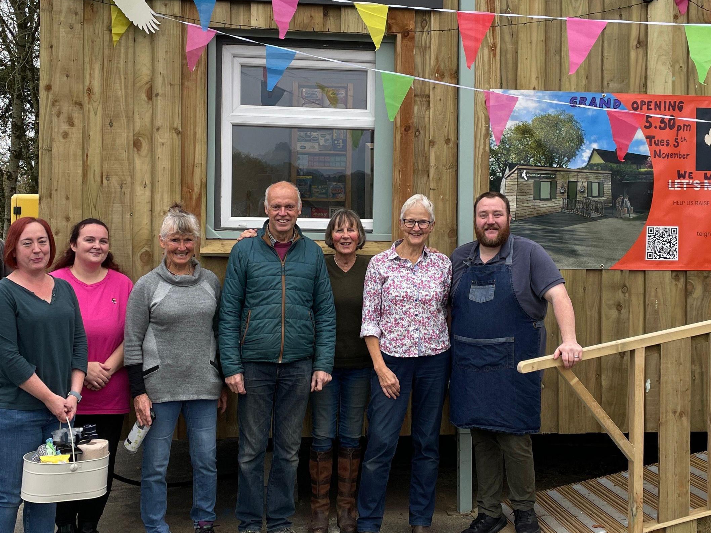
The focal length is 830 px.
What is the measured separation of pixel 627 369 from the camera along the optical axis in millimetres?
5116

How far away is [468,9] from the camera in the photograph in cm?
485

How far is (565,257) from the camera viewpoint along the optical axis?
198 inches

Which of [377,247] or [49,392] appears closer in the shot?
[49,392]

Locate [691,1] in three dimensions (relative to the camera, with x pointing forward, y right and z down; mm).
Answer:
(5031, 2082, -1642)

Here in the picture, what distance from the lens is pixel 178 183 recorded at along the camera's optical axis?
187 inches

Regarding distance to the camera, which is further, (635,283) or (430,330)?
(635,283)

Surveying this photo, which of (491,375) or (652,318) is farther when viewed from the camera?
(652,318)

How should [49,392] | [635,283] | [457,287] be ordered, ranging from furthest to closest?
[635,283], [457,287], [49,392]

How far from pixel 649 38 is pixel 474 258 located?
6.46 ft

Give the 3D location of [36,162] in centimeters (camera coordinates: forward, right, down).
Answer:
(1478, -568, -186)

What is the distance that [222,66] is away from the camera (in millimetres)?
4876

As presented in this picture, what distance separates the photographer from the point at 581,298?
5.03 metres

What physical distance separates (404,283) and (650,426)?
2051 millimetres

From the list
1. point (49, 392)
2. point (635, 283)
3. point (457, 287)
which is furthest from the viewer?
point (635, 283)

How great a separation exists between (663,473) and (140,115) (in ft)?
11.2

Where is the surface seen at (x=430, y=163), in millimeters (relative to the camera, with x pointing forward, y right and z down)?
(4882, 446, -615)

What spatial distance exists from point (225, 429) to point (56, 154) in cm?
185

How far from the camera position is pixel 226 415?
4.88 meters

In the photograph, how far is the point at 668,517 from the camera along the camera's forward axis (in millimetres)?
4097

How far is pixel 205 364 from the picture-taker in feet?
13.4

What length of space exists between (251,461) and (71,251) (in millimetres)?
1382

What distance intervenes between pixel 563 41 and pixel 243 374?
2786 mm
